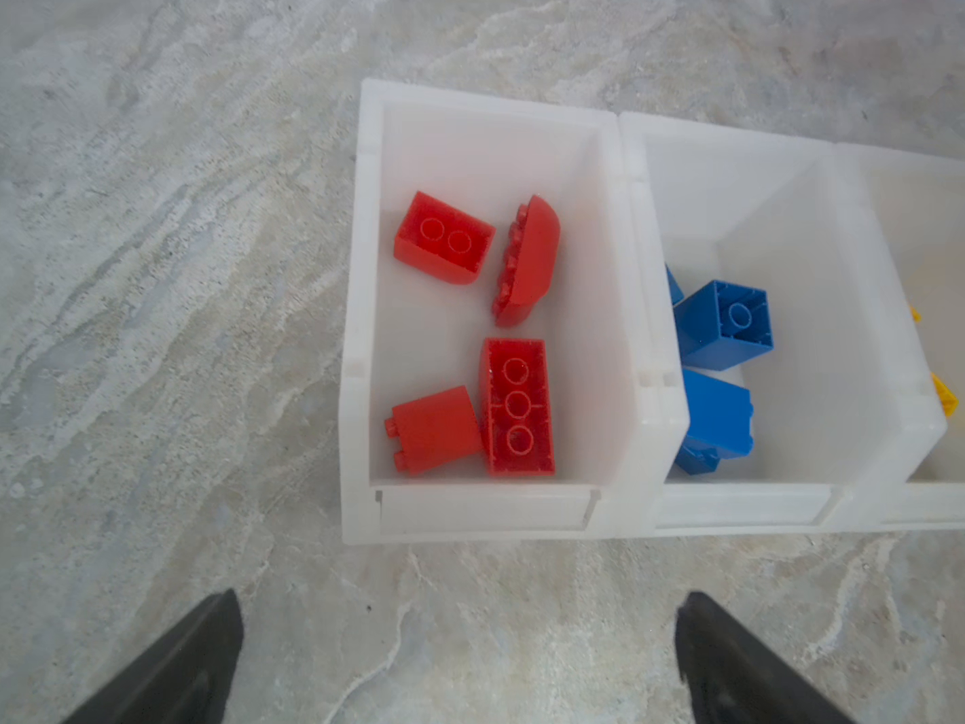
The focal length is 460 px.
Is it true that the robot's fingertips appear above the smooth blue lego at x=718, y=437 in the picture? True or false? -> False.
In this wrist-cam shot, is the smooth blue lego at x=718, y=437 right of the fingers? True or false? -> true
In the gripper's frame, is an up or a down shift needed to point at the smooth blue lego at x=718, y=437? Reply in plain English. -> To aim directly at the smooth blue lego at x=718, y=437, the end effector must shift, in its own frame, down.
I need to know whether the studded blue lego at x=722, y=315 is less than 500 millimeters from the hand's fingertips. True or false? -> true
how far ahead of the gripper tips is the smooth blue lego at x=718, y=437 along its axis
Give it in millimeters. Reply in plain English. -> The fingertips would draw even with the smooth blue lego at x=718, y=437 after a forward move of 110 millimeters.
